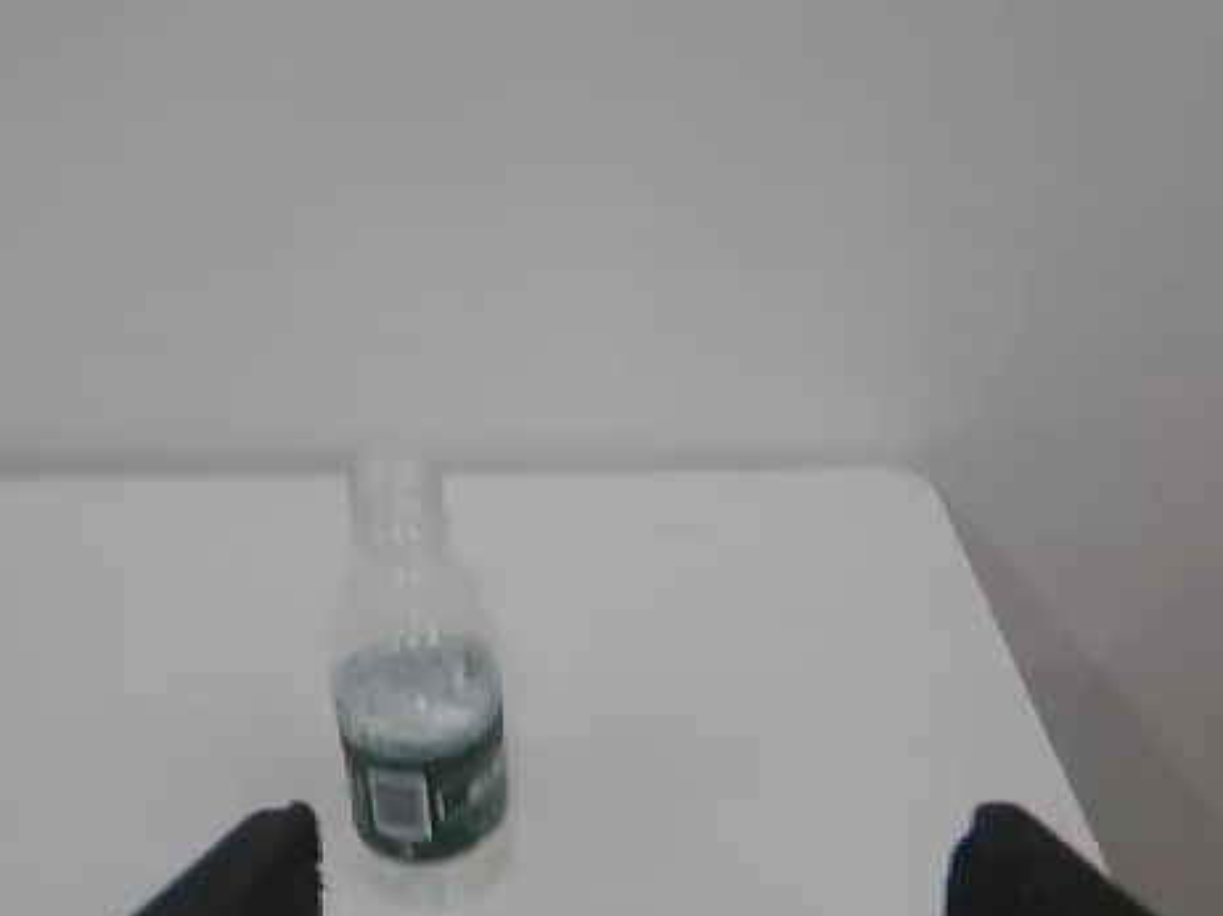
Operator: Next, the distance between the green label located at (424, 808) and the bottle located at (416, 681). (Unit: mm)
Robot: 52 millimetres.
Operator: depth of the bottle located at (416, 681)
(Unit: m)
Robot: 0.446 metres.
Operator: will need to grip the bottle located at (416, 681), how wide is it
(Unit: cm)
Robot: 5.9 centimetres.
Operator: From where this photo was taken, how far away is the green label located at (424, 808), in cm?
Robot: 46.7 centimetres.
